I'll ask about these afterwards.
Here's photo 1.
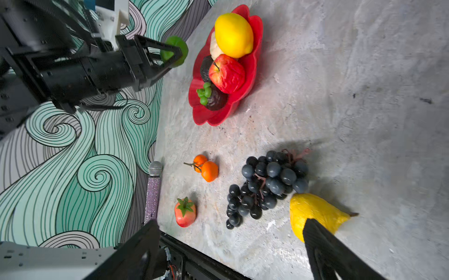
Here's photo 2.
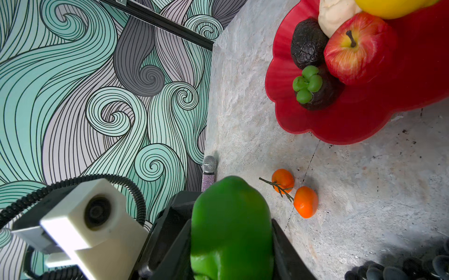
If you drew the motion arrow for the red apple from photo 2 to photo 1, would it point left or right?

Left.

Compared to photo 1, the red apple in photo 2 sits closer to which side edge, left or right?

Right.

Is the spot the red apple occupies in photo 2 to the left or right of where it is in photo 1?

Right.

